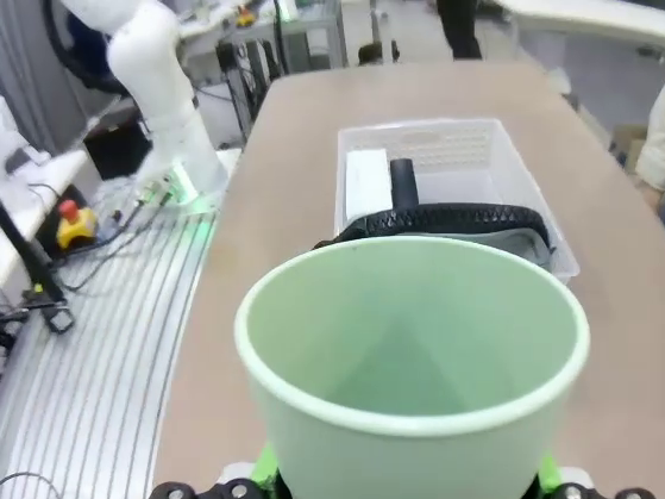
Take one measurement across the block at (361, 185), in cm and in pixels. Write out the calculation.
Real span: about 4.9 cm
Edge pixels: (345, 185), (390, 185)
Span in the image = 390 - 345 = 45 px
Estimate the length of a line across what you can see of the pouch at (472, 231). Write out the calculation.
Real span: about 17.8 cm
Edge pixels: (352, 221), (548, 238)
Span in the image = sqrt((548 - 352)^2 + (238 - 221)^2) = 197 px
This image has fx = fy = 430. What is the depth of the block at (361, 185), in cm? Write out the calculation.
Depth = focal length * real span / span in the image = 430 * 4.9 / 45 = 46.8 cm
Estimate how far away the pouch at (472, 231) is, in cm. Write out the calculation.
Depth = focal length * real span / span in the image = 430 * 17.8 / 197 = 38.9 cm
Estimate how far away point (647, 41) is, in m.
1.321
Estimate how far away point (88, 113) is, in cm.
240.6
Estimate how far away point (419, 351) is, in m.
0.138
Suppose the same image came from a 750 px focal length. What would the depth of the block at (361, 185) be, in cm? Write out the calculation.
Depth = focal length * real span / span in the image = 750 * 4.9 / 45 = 81.7 cm
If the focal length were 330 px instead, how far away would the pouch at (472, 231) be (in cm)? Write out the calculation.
Depth = focal length * real span / span in the image = 330 * 17.8 / 197 = 29.8 cm
